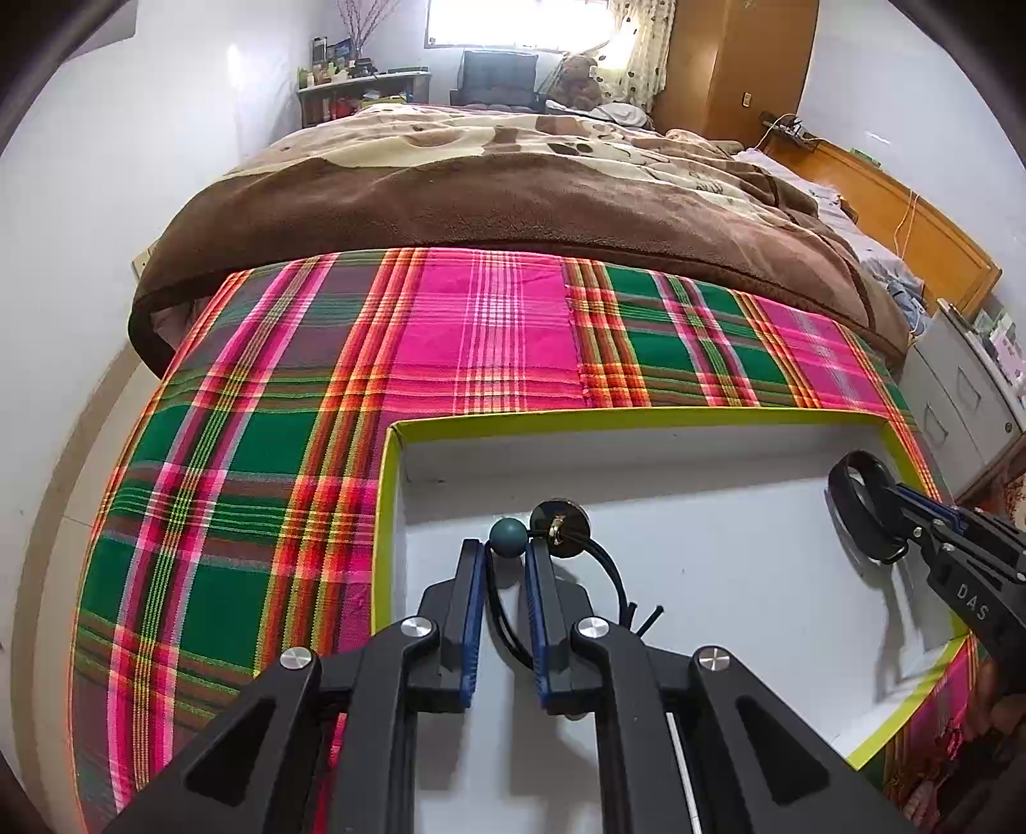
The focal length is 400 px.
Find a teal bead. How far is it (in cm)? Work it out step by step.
Position in the image: (508, 537)
Endpoints: (502, 557), (515, 518)
Size in the image = sqrt((515 - 502)^2 + (557 - 518)^2) = 41 px
True size: about 1.3 cm
Distance from the camera = focal length * true size / size in the image = 400 * 1.3 / 41 = 12.7 cm
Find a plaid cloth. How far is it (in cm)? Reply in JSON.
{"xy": [257, 462], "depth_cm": 14.6}
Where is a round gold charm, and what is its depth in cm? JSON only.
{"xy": [562, 521], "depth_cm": 12.9}
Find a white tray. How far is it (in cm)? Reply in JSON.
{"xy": [738, 565], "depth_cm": 13.5}
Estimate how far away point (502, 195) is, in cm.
49.8
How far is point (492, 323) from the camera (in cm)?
21.0
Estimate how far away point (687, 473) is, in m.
0.156
